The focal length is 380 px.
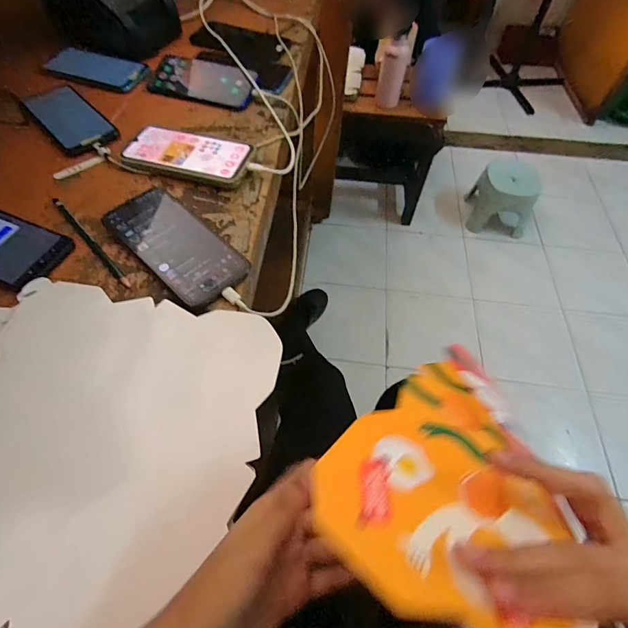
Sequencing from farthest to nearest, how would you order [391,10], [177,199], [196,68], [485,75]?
[485,75], [391,10], [196,68], [177,199]

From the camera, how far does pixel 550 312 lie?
136.8 cm

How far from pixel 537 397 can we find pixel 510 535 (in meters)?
1.18

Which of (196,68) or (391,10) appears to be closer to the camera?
(196,68)

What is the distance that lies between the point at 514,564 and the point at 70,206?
0.51 meters

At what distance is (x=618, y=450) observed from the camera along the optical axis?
1.18 metres

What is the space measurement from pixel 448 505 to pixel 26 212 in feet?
1.64

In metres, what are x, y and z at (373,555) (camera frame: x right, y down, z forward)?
(0.025, 0.106, 0.172)

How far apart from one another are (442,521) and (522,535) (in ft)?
0.11

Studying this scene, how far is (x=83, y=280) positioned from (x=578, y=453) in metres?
1.33

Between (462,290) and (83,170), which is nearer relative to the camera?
(83,170)

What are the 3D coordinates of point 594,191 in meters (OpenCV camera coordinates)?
(1.276, -0.562, 1.824)

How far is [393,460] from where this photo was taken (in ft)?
0.68

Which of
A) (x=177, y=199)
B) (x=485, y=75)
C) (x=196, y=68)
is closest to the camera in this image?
(x=177, y=199)

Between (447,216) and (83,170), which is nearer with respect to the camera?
(83,170)

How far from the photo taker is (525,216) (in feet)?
5.02

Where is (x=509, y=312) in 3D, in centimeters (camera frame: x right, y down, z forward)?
(69.3, -0.8, 141.8)

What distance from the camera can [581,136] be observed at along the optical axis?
2.29 metres

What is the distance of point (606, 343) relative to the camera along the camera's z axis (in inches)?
52.63

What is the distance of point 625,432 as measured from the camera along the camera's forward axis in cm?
120.1

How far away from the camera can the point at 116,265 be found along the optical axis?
0.39 metres

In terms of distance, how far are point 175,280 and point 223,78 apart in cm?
37.7

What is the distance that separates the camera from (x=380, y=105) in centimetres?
124.8
